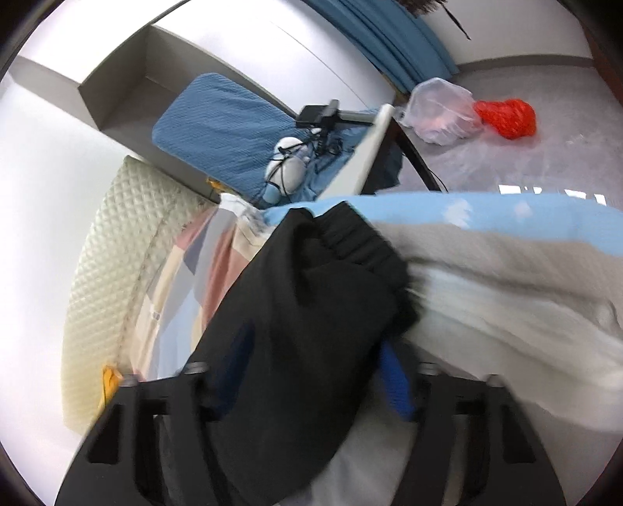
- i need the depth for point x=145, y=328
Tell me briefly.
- About 0.675 m.
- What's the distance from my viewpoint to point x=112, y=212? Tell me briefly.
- About 0.780 m from the camera.
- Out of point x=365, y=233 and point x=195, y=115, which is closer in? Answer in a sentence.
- I'd say point x=365, y=233.
